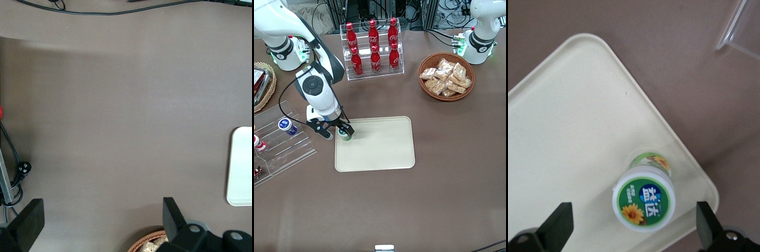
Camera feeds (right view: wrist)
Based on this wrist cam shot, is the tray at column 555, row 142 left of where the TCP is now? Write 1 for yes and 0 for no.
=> 1
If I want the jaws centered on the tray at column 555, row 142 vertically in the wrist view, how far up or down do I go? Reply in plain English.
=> Seen from the wrist camera, the tray at column 555, row 142 sits off the gripper axis vertically, at 0.025m up.
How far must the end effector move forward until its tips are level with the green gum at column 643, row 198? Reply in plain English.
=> For the fingertips to be even with the green gum at column 643, row 198, the arm must advance 0.016m.
